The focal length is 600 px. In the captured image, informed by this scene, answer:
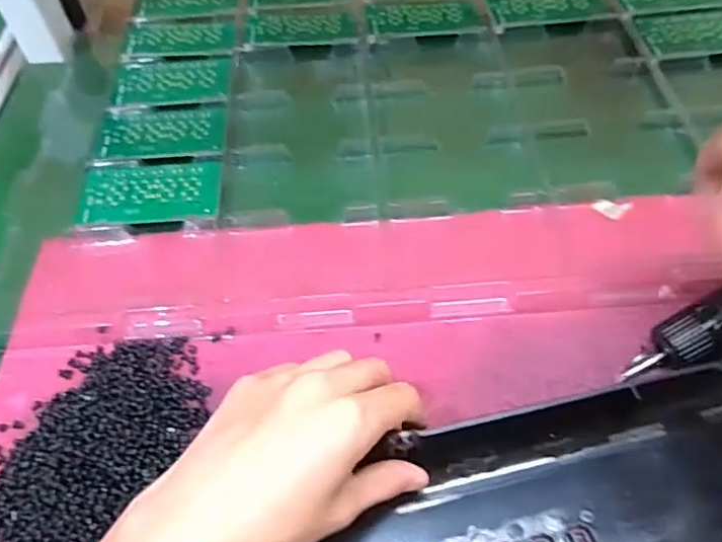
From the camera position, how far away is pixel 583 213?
438mm

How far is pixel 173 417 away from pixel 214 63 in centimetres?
34.7

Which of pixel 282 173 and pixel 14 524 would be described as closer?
pixel 14 524

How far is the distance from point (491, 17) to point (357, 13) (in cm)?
12.6

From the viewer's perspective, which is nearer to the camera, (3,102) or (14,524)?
(14,524)

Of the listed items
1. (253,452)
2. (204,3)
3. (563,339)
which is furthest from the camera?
(204,3)

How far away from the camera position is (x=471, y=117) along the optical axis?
0.503 m

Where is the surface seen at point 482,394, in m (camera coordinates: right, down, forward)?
(0.071, 0.073, 0.359)

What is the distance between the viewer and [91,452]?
13.03 inches

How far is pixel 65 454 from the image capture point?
329mm

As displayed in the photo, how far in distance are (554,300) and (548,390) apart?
6.3 centimetres

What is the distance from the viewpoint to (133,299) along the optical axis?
1.319ft

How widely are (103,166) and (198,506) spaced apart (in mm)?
318

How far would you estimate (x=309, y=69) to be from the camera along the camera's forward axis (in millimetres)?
544

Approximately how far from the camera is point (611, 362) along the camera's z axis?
372 mm

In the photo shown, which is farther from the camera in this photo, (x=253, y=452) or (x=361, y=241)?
(x=361, y=241)

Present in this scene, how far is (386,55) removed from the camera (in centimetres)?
55.1

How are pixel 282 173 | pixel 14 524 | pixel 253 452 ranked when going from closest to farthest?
pixel 253 452 < pixel 14 524 < pixel 282 173

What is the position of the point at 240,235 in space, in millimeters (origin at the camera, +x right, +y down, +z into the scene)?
(-89, -25, 434)

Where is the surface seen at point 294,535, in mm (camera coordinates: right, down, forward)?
(-29, 111, 250)

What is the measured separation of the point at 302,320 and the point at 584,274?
0.193 m

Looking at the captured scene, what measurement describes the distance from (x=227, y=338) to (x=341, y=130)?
20.4cm

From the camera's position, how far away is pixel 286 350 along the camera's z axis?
382mm
